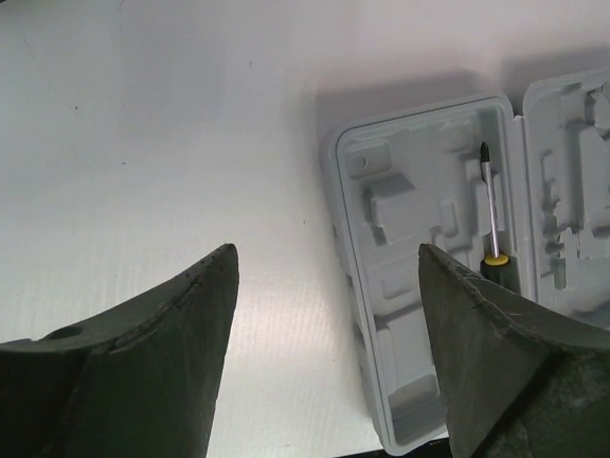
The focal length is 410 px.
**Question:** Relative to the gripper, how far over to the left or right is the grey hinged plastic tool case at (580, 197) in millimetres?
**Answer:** Right 176mm

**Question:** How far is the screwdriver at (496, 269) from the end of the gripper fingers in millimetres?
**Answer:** Approx. 150mm

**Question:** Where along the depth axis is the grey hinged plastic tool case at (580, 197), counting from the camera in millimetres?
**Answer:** Approx. 286mm

